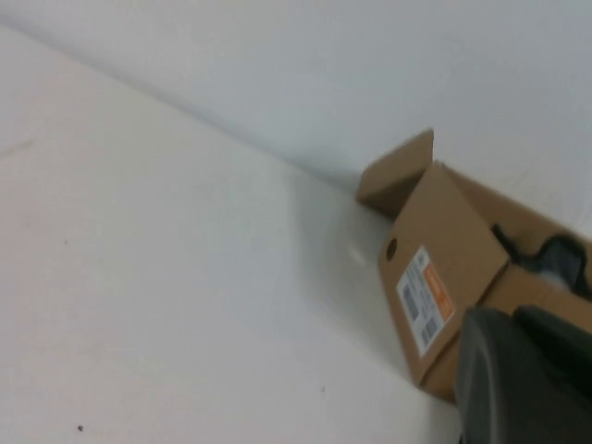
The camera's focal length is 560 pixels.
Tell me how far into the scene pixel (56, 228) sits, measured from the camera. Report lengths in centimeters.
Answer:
40.5 centimeters
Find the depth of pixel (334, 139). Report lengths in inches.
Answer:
30.5 inches
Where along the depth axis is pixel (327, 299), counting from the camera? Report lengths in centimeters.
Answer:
49.2 centimeters
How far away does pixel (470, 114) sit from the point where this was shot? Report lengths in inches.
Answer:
29.7 inches
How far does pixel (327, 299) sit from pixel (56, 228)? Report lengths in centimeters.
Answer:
22.8 centimeters
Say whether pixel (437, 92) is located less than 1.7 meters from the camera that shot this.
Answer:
yes
